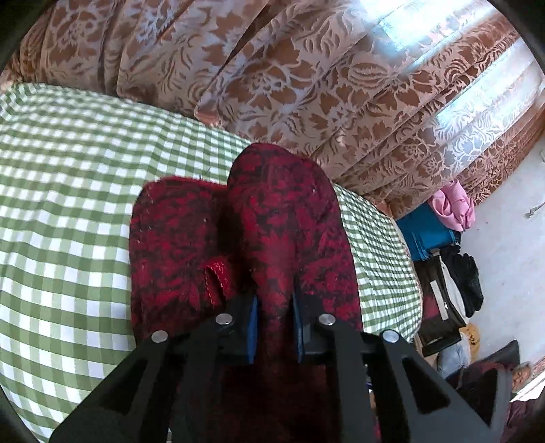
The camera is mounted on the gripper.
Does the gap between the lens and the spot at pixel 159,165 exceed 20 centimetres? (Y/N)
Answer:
Y
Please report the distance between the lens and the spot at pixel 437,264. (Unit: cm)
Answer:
74.6 centimetres
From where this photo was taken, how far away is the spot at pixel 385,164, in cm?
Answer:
62.9 centimetres
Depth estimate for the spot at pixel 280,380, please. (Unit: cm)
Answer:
8.5 centimetres
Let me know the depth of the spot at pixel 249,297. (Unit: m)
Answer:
0.093 metres
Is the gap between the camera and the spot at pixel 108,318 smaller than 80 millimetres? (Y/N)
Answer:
N
